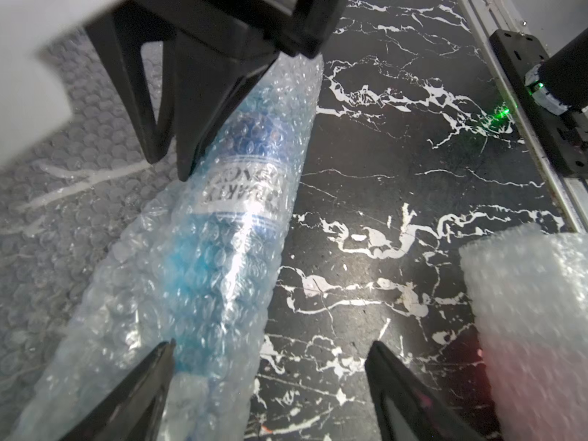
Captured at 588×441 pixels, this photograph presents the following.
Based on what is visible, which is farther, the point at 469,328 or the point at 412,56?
the point at 412,56

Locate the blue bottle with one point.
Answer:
(233, 244)

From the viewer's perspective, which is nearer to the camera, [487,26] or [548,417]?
[548,417]

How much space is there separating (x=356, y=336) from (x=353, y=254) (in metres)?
0.051

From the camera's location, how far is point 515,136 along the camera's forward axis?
0.935 feet

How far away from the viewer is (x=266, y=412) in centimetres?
13.8

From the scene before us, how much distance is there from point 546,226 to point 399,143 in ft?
0.503

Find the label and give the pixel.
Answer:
(245,194)

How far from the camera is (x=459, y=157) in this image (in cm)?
25.1

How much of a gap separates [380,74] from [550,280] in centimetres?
21.7

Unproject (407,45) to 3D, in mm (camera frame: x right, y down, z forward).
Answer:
(129, -191, 294)

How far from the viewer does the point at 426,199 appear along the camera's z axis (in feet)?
0.727

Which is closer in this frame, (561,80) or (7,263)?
(7,263)

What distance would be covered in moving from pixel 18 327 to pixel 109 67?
136 millimetres

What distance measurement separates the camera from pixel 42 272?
0.421 ft

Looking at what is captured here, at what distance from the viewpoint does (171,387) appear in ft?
0.278

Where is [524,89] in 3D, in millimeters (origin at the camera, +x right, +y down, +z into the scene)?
(265, -142, 308)

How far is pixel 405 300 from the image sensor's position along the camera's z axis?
18.4 cm

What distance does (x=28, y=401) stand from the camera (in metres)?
0.110
